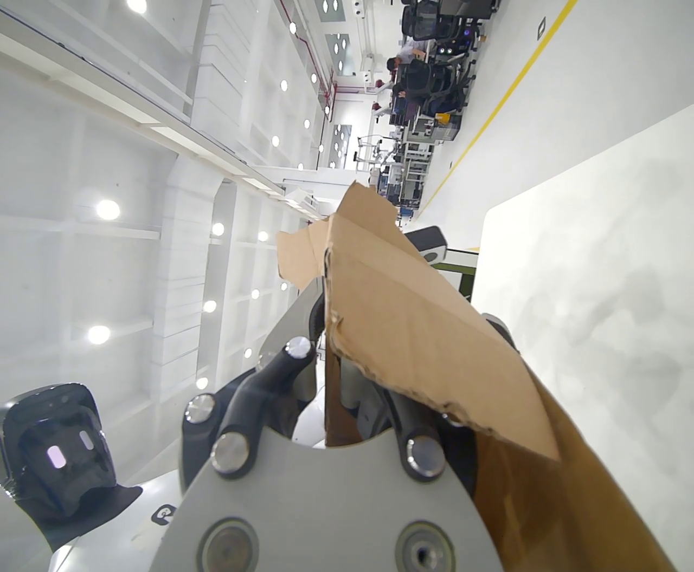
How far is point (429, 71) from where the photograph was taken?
310.5 cm

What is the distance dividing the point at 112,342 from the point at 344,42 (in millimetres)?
8110

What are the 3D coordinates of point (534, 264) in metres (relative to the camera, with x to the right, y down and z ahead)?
(0.340, -0.007, 0.423)

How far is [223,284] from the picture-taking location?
16.772ft

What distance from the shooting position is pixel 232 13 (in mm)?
4140

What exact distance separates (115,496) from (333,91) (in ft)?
28.09

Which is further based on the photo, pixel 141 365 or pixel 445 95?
pixel 141 365

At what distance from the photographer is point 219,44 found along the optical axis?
4047 mm

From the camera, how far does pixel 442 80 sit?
3.09 meters

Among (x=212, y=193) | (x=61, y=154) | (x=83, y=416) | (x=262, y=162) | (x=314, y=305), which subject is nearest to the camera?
(x=314, y=305)

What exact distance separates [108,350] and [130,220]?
74.88 inches

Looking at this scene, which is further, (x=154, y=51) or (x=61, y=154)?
(x=154, y=51)

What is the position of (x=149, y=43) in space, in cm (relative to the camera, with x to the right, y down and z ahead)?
(-254.3, -303.7, 320.1)

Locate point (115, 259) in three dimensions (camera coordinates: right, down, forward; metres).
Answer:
(-3.131, -0.125, 3.493)

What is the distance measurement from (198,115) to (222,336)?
4.04 meters

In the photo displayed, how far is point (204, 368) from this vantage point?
16.390 feet

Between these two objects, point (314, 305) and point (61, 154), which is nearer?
point (314, 305)

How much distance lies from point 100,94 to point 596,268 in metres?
4.33

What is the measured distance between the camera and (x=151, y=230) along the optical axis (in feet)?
12.81

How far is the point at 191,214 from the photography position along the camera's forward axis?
4.32 metres

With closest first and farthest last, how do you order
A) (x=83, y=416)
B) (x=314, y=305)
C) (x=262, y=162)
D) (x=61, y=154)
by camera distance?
(x=314, y=305)
(x=83, y=416)
(x=61, y=154)
(x=262, y=162)

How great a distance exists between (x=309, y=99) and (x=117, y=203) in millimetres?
5387

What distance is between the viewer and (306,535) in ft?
0.14
